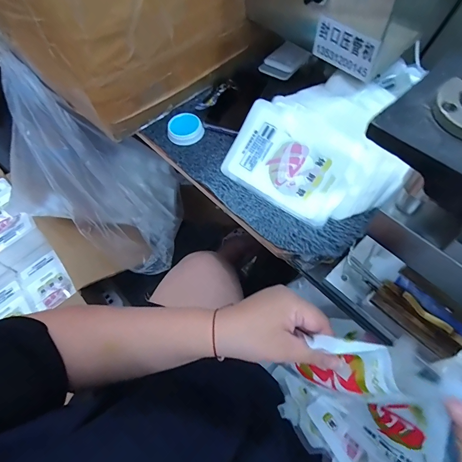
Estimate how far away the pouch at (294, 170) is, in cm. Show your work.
Endpoints: (239, 131), (345, 194)
Real size ≈ 18.9 cm
Size in the image = √((345 - 239)² + (194 - 131)²) = 123 px
Focal length ≈ 330 px
Distance from the camera = focal length × real size / size in the image = 330 × 18.9 / 123 = 50.7 cm
